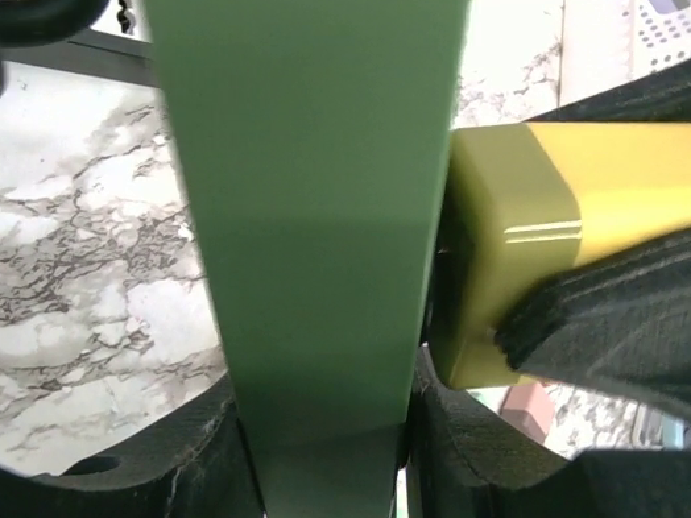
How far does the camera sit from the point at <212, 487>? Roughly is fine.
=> 8 cm.
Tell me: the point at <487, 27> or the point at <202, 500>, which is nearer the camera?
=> The point at <202, 500>.
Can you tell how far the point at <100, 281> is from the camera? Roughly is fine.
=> 26 cm.
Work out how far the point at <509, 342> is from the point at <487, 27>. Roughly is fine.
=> 49 cm.
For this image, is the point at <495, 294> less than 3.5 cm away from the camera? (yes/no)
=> No.
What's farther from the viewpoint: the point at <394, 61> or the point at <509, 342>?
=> The point at <509, 342>.
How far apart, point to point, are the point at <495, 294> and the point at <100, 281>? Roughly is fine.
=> 23 cm.
